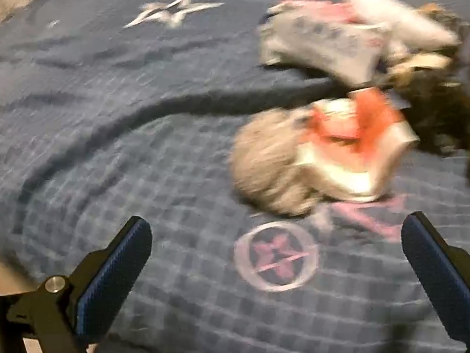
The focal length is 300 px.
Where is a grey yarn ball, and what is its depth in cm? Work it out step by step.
Pixel: (269, 169)
Edges: (265, 111), (280, 215)
Apparent span = √((280 - 265)² + (215 - 111)²) = 105 px
Actual span ≈ 6.1 cm
Depth = focal length × actual span / apparent span = 300 × 6.1 / 105 = 17.4 cm
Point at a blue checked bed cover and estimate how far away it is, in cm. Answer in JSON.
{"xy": [126, 116], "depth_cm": 21.2}
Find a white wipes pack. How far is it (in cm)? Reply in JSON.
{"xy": [323, 46], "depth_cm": 24.8}
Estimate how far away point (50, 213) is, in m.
0.17
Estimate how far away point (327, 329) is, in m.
0.13
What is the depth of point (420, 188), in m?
0.19
